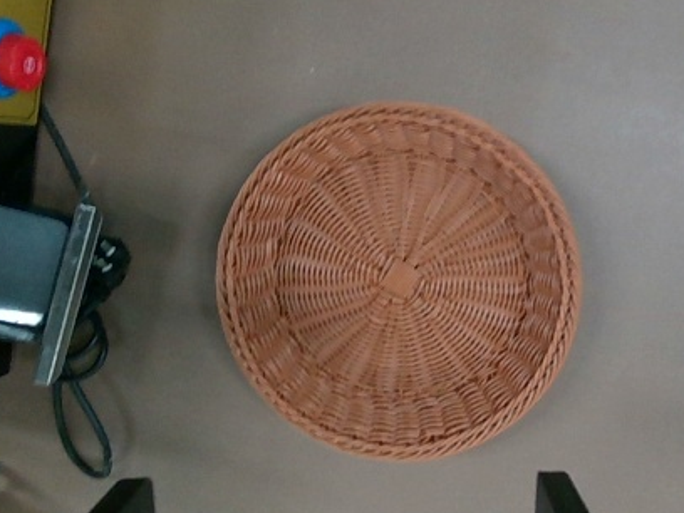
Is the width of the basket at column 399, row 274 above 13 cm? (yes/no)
Yes
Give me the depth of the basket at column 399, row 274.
Roughly 558 mm
